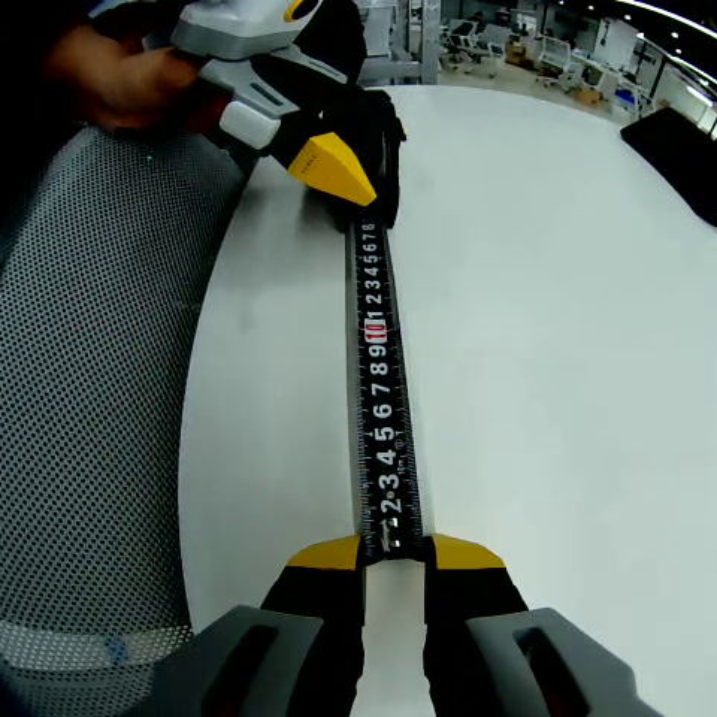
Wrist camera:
Q1. Verify: width of the tape measure > 42 millimeters?
A1. No

Q2. Depth estimate for the tape measure, please. Use a full sentence.
A2. The tape measure is at a depth of 107 millimeters.

